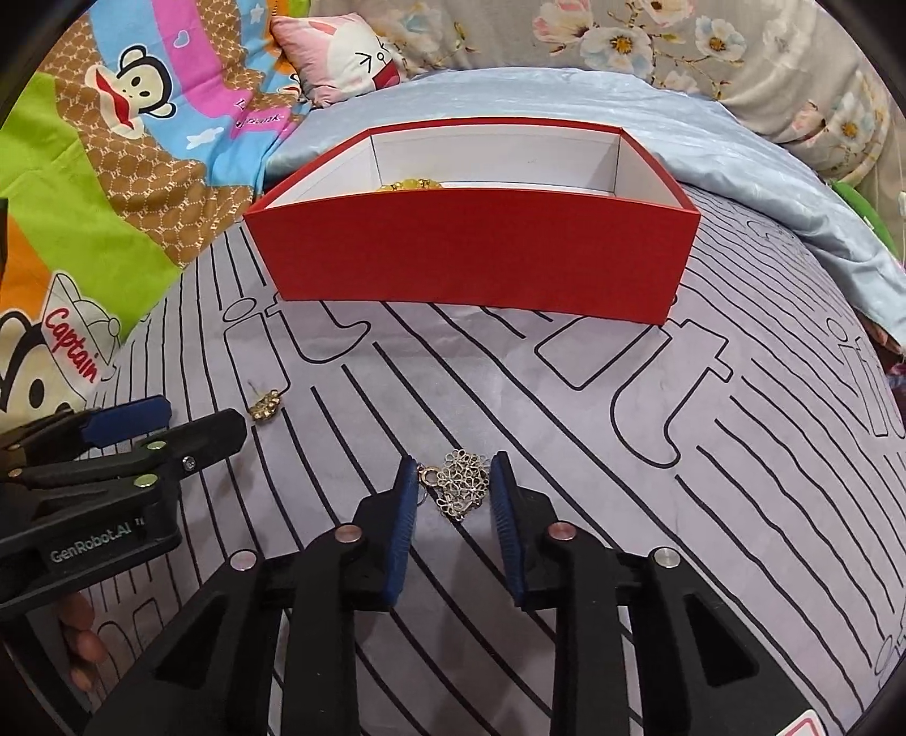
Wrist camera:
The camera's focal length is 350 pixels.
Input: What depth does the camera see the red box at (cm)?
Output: 15 cm.
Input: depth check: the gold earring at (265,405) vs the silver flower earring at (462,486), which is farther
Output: The gold earring.
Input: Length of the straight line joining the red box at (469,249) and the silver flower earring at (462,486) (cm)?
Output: 10 cm.
